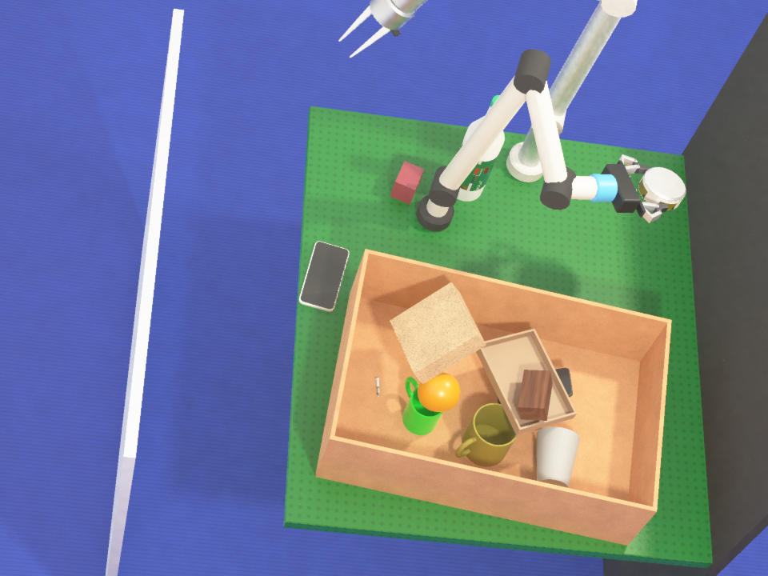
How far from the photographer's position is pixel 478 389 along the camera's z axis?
10.927 feet

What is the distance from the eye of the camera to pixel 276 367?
403.1cm

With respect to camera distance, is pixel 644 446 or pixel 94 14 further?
pixel 94 14

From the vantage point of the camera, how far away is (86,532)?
375.1 cm

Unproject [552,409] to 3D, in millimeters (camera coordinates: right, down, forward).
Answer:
(315, 227, 3236)

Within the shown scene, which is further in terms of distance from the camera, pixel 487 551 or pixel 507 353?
pixel 487 551

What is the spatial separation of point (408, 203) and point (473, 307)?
0.29 meters

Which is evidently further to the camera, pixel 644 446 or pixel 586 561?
pixel 586 561

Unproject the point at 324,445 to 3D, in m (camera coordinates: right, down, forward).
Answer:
(-0.108, 0.285, 3.128)

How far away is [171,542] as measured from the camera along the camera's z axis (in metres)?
3.78

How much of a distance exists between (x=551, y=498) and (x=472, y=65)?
176.0 centimetres

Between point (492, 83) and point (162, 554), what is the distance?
157.5cm

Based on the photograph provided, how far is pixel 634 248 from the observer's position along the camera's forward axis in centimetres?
356.3

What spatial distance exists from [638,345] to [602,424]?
0.17 metres

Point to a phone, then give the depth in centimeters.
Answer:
(324,276), 338.3 centimeters

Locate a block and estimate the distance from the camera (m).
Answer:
(535, 395), 3.180 m

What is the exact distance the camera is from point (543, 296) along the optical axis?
10.738 ft

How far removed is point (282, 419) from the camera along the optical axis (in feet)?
13.02

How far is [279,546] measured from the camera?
3.82 meters
